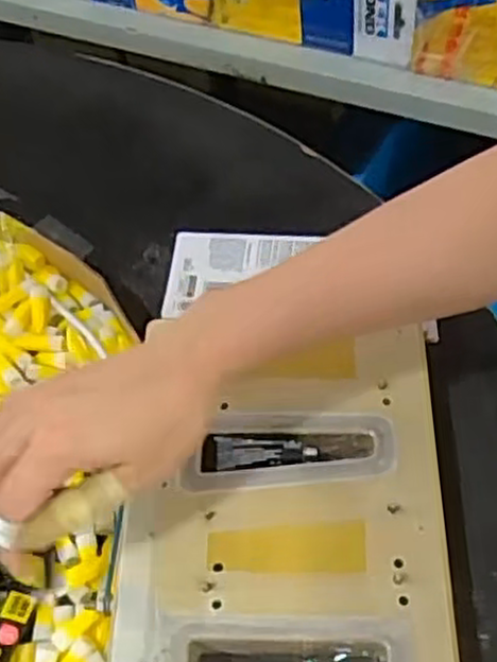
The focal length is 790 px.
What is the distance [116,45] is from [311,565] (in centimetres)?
51.7

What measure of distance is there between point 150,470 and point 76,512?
3.7 cm

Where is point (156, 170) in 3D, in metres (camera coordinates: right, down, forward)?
(-0.067, -0.119, 0.597)

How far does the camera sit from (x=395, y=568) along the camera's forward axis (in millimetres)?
378

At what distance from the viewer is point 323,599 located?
1.232ft

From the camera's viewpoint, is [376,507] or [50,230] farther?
[50,230]

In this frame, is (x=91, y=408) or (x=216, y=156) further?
(x=216, y=156)

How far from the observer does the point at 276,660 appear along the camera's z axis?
0.363 metres

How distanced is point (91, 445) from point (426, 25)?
43.4 centimetres

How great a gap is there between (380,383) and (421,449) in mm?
46

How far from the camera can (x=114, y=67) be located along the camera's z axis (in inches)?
27.36

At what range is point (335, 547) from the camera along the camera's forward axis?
1.276ft

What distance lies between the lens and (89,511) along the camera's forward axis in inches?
13.74

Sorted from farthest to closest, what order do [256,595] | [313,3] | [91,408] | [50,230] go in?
[313,3], [50,230], [256,595], [91,408]

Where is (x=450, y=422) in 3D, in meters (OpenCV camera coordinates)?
(0.118, 0.054, 0.450)

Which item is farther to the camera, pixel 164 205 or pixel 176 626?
pixel 164 205

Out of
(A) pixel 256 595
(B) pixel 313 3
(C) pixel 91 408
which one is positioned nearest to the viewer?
(C) pixel 91 408

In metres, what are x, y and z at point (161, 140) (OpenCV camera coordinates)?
(-0.065, -0.145, 0.615)

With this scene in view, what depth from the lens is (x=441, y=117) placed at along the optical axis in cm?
62.9

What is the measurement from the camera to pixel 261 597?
0.378 m

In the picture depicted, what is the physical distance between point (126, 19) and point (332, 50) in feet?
0.613

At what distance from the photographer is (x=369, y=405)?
1.409 feet

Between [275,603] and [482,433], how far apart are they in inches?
6.15
